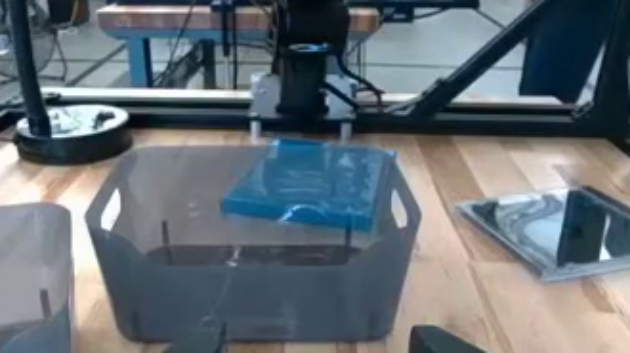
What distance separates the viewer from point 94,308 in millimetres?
401

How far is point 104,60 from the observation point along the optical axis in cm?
316.6

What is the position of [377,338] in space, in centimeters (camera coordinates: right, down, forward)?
(3.8, 10.1, 37.9)

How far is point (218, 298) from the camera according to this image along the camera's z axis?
356 millimetres

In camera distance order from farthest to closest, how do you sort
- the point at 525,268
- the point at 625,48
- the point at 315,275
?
the point at 625,48
the point at 525,268
the point at 315,275

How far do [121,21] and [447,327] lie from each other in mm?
1239

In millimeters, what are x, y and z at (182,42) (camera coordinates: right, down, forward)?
(-339, -334, 1594)

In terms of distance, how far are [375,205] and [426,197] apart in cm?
8.9

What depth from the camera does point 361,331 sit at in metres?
0.375

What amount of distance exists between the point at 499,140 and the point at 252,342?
0.460 metres

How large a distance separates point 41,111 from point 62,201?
0.499 feet

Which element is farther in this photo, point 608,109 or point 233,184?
point 608,109

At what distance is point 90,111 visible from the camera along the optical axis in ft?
2.380

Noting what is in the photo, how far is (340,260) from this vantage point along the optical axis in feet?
1.543

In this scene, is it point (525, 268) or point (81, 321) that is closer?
point (81, 321)

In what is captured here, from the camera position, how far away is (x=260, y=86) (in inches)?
29.61

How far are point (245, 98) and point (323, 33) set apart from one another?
0.516ft

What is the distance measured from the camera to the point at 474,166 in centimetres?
65.4

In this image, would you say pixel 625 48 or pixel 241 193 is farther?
pixel 625 48

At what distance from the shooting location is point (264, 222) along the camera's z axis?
52.6cm

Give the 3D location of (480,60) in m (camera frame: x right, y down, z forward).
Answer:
(0.183, -0.128, 0.723)

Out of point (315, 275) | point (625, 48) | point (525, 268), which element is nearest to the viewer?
point (315, 275)

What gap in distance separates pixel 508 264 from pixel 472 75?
31.6 cm
